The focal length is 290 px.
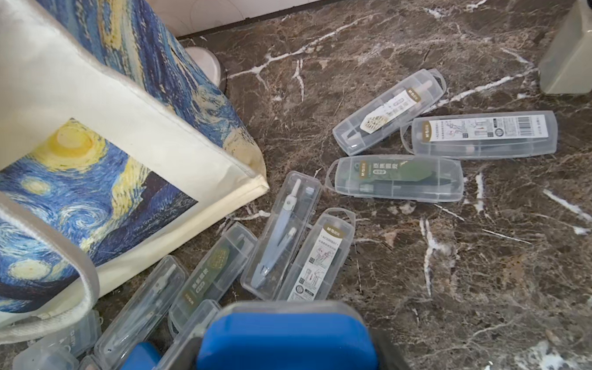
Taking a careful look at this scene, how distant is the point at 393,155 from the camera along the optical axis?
32.4 centimetres

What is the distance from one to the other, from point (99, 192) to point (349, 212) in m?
0.240

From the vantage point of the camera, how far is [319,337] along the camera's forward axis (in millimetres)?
78

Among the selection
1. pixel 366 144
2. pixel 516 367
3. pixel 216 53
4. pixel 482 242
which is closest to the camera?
pixel 516 367

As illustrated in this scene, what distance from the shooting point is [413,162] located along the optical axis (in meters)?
0.315

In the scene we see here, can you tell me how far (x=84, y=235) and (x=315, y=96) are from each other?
30.3 centimetres

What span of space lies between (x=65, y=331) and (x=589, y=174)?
60.3cm

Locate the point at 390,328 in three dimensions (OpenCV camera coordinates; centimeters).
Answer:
(9.0, 12.8, 28.5)

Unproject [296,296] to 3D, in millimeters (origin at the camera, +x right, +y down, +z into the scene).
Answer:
(0, 106, 300)

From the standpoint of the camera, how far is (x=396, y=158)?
0.322m

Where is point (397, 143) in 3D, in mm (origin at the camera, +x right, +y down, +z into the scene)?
(117, -45, 344)

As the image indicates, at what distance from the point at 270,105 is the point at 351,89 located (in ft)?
0.372

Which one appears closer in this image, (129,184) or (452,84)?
(129,184)

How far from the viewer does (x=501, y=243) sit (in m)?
0.284

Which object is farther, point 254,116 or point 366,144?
point 254,116

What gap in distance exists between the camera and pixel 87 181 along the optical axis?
0.229 metres

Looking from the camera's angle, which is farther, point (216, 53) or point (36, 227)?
point (216, 53)

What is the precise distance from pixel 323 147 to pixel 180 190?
178 millimetres

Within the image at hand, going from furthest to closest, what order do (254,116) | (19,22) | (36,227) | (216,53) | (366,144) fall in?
(216,53) > (254,116) > (366,144) > (36,227) > (19,22)

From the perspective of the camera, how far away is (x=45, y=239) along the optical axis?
0.186m

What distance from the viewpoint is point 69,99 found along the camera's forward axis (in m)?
0.172

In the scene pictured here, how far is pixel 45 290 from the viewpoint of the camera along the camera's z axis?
0.297m

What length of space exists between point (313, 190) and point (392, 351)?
0.858ft
